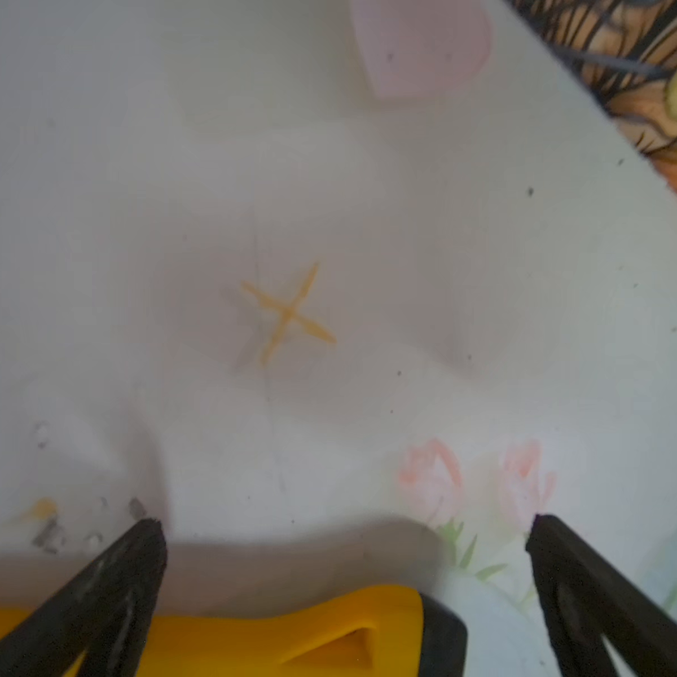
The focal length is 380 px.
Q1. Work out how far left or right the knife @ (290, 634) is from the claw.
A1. left 1.5 cm

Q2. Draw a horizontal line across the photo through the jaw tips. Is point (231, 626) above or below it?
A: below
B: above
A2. A

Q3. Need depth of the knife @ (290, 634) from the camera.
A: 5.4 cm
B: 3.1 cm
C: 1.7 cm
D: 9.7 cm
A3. D

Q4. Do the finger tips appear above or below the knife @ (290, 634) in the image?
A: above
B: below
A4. A

